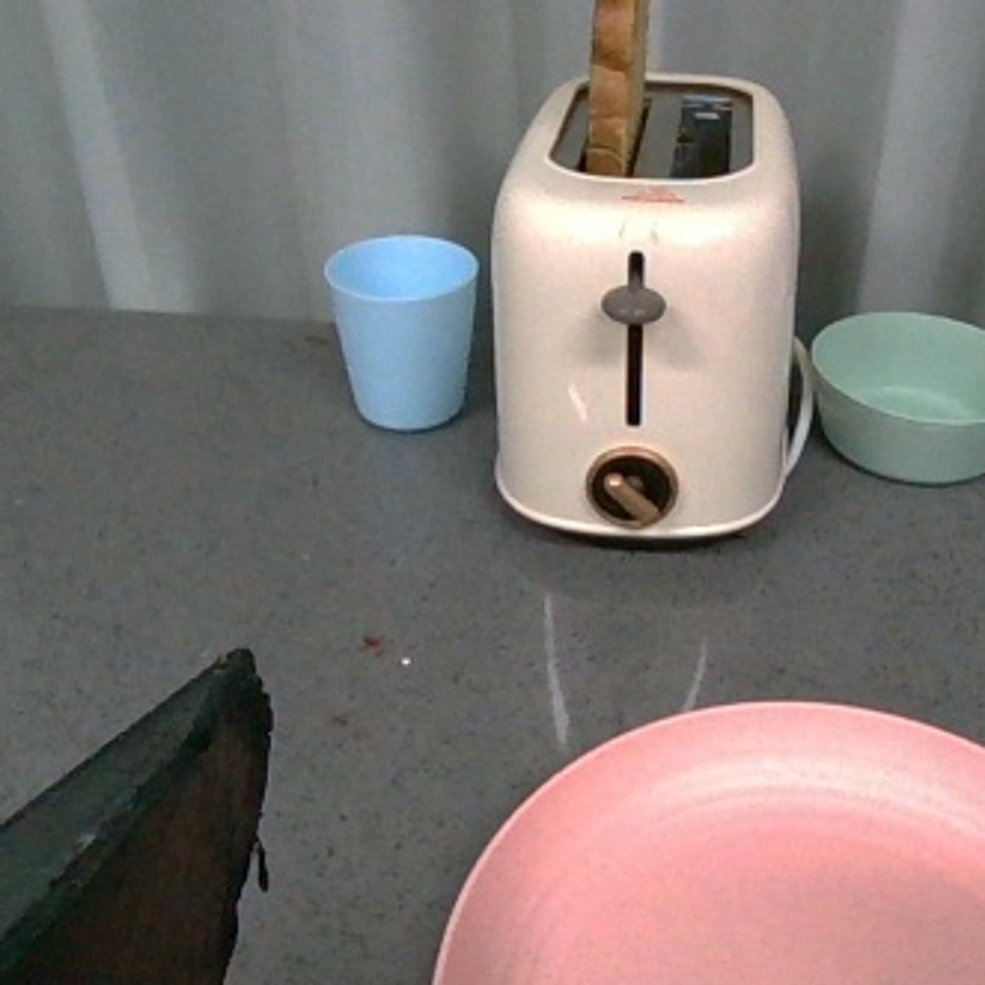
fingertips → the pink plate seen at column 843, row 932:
320 mm
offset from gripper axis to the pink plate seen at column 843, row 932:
right by 56 mm, down by 260 mm
